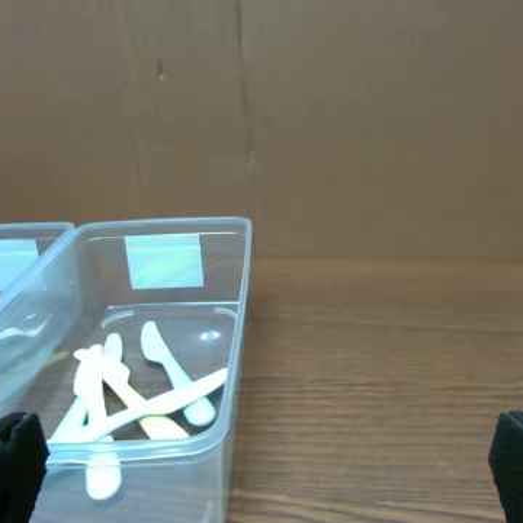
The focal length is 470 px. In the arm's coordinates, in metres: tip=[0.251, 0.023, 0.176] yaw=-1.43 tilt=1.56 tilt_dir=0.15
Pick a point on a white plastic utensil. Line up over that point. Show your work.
White plastic utensil: at (201, 411)
Where the gripper would land: below the picture
Offset right in the picture ≈ -0.058 m
Offset up in the picture ≈ 0.206 m
Picture right, in the arm's axes = (cos(yaw), sin(yaw)) = (cos(-1.43), sin(-1.43)) = (0.140, -0.990)
Picture up, in the arm's axes = (-sin(yaw), cos(yaw)) = (0.990, 0.140)
Move = offset right * picture right + offset up * picture up = -0.058 * (0.140, -0.990) + 0.206 * (0.990, 0.140) = (0.196, 0.086) m
Target = tip + move = (0.251, 0.023) + (0.196, 0.086) = (0.447, 0.109) m
Distance to move = sqrt(0.196^2 + 0.086^2) = 0.214 m
Lined up before the move (within 0.02 m)? 0.214 >= 0.02, so no
